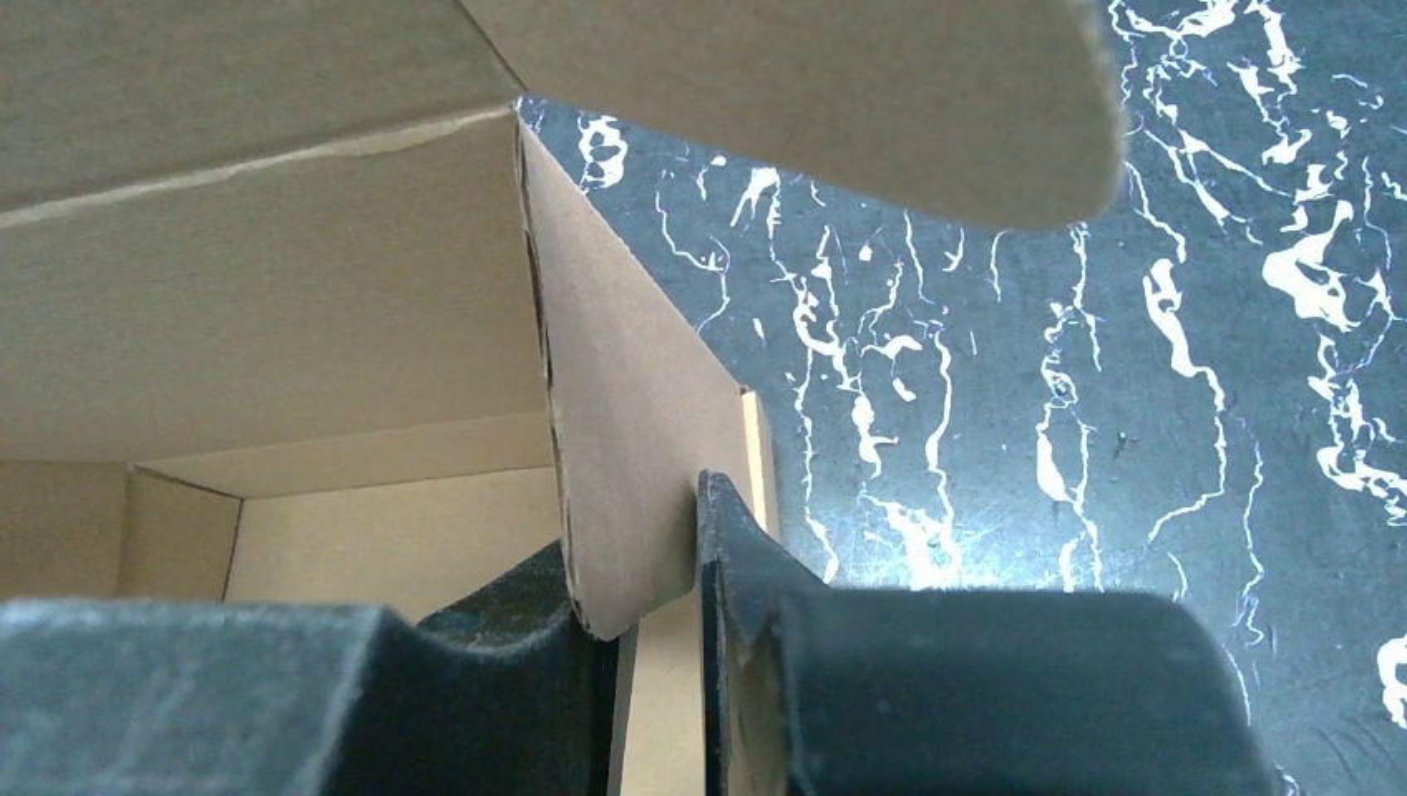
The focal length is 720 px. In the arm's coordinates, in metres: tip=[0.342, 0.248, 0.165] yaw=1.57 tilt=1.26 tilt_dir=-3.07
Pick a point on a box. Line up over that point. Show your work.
Box: pixel (314, 422)
Where the gripper would land: (667, 490)
Gap right in the picture ≈ -0.121 m
Gap up in the picture ≈ 0.038 m
Picture right, in the arm's axes = (cos(yaw), sin(yaw)) = (cos(1.57), sin(1.57)) = (0.001, 1.000)
Picture up, in the arm's axes = (-sin(yaw), cos(yaw)) = (-1.000, 0.001)
Move = gap right × picture right + gap up × picture up = -0.121 × (0.001, 1.000) + 0.038 × (-1.000, 0.001) = (-0.038, -0.121) m
Target = tip + move = (0.342, 0.248) + (-0.038, -0.121) = (0.304, 0.127) m
Distance to move = √((-0.038)² + (-0.121)²) = 0.127 m
Lined up before moving (within 0.02 m)? 0.127 ≥ 0.02, so no
